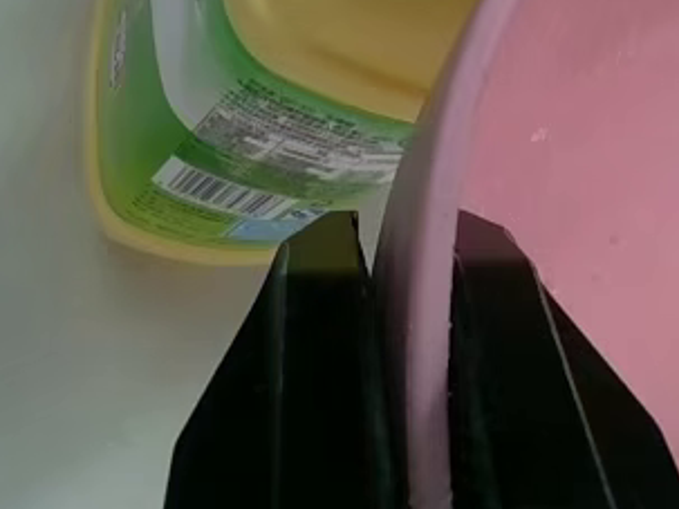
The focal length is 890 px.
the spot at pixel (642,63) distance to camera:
0.124 meters
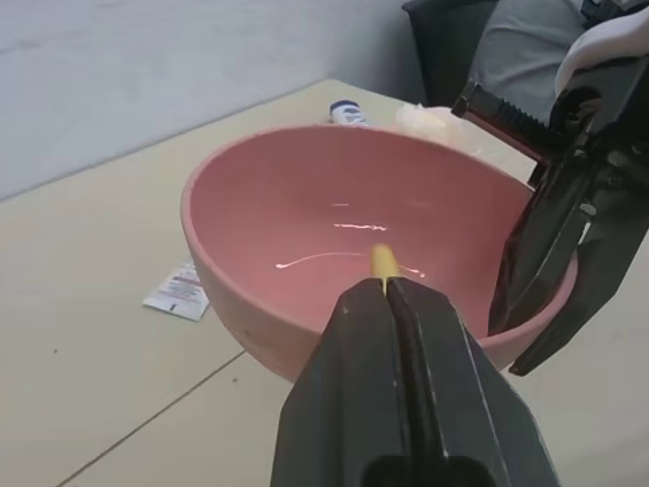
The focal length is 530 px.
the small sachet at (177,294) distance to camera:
0.426 meters
